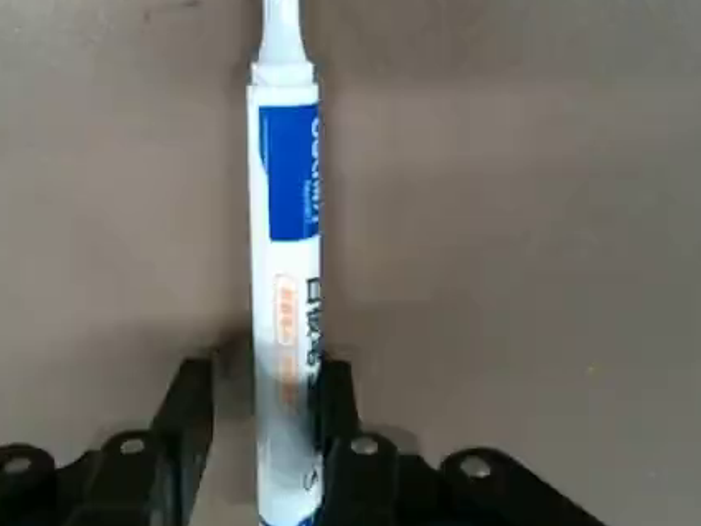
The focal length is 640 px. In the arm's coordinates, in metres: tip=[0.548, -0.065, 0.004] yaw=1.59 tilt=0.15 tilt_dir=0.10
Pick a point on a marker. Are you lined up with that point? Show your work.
Marker: pixel (286, 279)
Spot straight below the gripper: (267, 394)
Error right in the picture ≈ 0.006 m
Error up in the picture ≈ 0.037 m
Picture right, in the arm's axes = (cos(yaw), sin(yaw)) = (cos(1.59), sin(1.59)) = (-0.019, 1.000)
Picture up, in the arm's axes = (-sin(yaw), cos(yaw)) = (-1.000, -0.019)
Move = error right * picture right + error up * picture up = 0.006 * (-0.019, 1.000) + 0.037 * (-1.000, -0.019) = (-0.037, 0.005) m
New position = tip + move = (0.548, -0.065) + (-0.037, 0.005) = (0.511, -0.060) m
Distance to move = sqrt((-0.037)^2 + 0.005^2) = 0.037 m
Lined up (within 0.02 m)? 0.037 >= 0.02, so no
